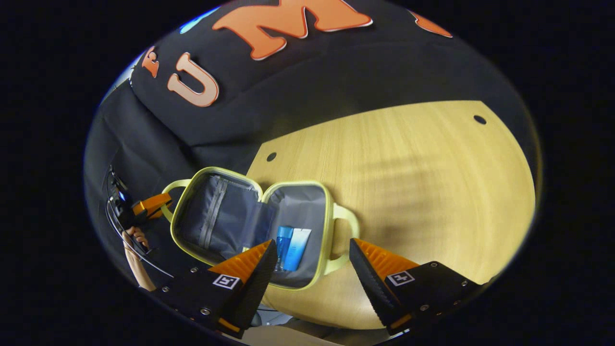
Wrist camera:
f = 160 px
I want to know how far pixel [326, 278] is from the camera. Report lengths in cm. Return JSON.
=> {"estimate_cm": 28.1}
So how far away from us is pixel [292, 201] in this picture in cm? Return JSON.
=> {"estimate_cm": 42.6}
I'm trying to tell which is farther from the camera, pixel [314, 174] or pixel [428, 161]. Return JSON.
=> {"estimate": "pixel [314, 174]"}
Guess how far pixel [366, 73] is from the lens. Report lengths in cm. Return JSON.
=> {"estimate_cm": 33.2}
